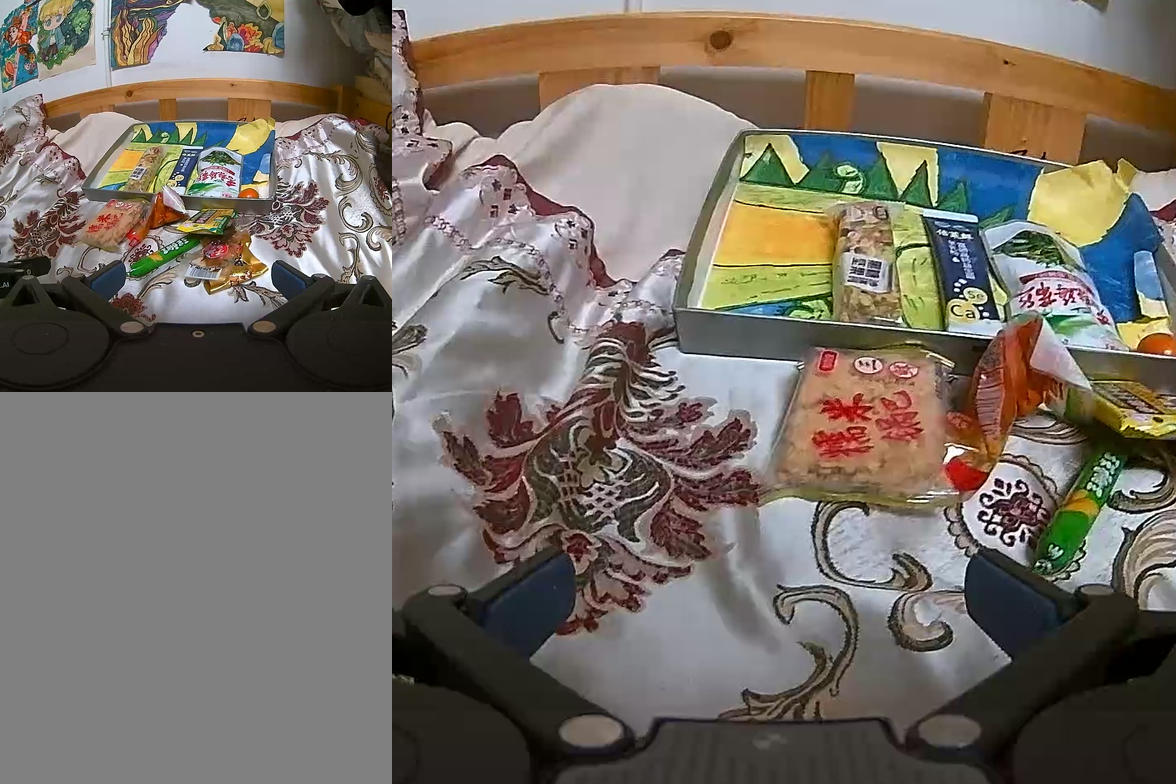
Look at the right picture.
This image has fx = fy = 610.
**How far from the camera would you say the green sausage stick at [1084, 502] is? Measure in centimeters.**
24.3 cm.

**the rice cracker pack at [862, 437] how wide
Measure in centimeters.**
7.7 cm.

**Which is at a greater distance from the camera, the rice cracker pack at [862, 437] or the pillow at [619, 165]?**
The pillow.

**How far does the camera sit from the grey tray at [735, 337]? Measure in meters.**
0.351 m.

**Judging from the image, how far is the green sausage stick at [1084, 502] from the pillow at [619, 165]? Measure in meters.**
0.418 m.

